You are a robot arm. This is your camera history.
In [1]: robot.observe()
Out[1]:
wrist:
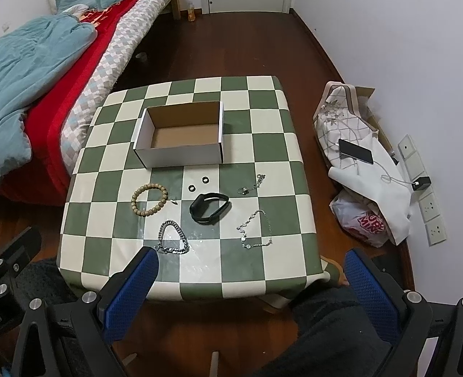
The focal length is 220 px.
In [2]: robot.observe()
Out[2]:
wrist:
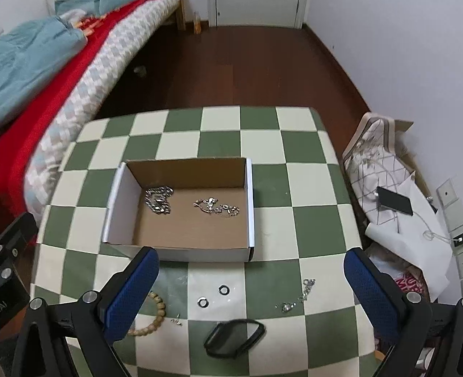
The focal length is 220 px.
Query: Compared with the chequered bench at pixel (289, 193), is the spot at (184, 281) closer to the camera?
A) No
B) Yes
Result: B) Yes
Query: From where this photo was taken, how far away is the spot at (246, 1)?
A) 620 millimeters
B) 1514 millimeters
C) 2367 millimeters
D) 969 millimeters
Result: B) 1514 millimeters
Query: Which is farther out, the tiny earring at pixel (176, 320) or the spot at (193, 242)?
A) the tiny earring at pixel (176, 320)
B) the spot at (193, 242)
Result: B) the spot at (193, 242)
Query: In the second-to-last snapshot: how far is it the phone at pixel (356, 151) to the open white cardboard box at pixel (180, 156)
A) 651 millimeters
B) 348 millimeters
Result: A) 651 millimeters
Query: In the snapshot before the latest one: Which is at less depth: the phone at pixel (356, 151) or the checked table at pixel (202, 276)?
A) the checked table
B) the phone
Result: A) the checked table
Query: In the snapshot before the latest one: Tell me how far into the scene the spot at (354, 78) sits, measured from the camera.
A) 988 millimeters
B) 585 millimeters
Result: A) 988 millimeters
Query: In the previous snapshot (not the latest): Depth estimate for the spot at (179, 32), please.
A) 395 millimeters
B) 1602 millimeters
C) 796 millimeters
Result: B) 1602 millimeters
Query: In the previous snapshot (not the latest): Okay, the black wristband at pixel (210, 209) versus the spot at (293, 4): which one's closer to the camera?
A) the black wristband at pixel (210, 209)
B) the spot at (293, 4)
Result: A) the black wristband at pixel (210, 209)
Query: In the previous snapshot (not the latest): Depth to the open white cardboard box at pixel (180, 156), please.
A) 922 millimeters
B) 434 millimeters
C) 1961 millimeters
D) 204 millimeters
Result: B) 434 millimeters
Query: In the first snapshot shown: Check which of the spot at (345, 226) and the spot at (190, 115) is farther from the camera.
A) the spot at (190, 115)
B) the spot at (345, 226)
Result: B) the spot at (345, 226)
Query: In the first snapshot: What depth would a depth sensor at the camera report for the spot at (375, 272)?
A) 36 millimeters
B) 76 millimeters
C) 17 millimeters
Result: B) 76 millimeters
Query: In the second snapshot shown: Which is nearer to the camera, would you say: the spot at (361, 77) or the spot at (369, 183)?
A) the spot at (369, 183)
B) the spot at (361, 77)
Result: A) the spot at (369, 183)
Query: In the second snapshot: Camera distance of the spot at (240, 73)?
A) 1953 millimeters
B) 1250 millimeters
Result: B) 1250 millimeters
